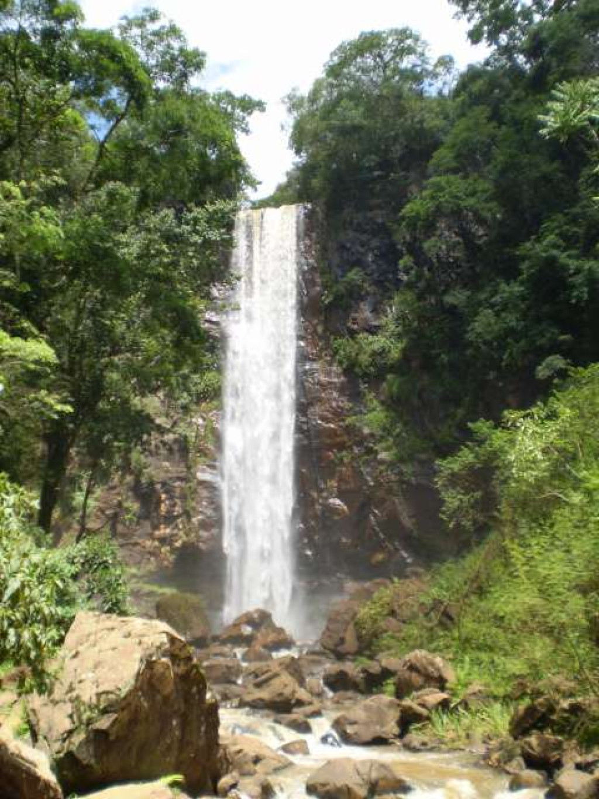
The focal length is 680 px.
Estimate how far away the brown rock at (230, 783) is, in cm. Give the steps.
Opposite edges: (230, 772), (230, 798)
Real size ≈ 27.9 cm
Size in pixels = 798 − 772 = 26 px
Distance from the camera = focal length × real size ÷ size in pixels = 680 × 27.9 ÷ 26 = 729.7 cm
